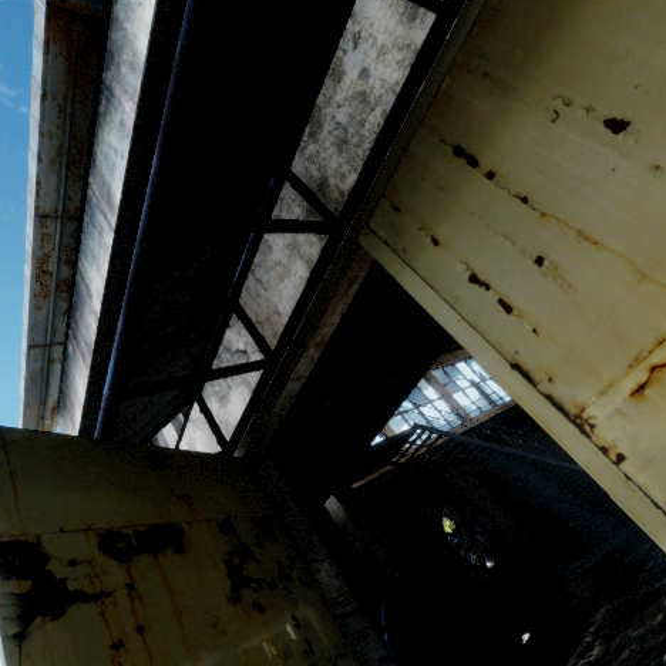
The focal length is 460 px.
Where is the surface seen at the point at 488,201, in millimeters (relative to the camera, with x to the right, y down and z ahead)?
(874, -744, 2524)

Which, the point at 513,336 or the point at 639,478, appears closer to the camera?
the point at 639,478

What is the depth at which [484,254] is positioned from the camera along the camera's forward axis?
2.59m

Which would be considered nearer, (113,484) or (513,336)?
(513,336)

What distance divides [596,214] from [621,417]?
978 mm

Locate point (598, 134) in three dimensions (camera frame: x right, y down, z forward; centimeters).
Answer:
(124, -93, 210)

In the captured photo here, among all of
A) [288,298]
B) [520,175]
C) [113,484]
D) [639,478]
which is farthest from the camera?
[288,298]

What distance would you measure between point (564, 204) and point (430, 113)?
1.00m

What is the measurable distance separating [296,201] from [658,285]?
103 inches

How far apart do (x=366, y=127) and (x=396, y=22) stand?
646 mm

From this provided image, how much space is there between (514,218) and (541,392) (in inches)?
37.2

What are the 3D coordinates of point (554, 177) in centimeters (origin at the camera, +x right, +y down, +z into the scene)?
(111, -79, 226)

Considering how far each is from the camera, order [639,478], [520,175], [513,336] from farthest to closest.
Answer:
[513,336] → [520,175] → [639,478]

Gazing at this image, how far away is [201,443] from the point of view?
18.3ft

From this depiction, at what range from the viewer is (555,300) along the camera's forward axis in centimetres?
234

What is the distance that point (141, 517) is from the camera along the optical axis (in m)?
3.01

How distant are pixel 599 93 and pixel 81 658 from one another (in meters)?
3.48

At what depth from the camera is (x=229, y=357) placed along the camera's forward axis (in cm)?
485

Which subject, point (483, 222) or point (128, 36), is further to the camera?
point (128, 36)

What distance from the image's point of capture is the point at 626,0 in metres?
1.94

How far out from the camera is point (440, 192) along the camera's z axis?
2.74 m

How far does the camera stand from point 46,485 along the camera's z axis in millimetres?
2561

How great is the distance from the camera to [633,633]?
5982 millimetres
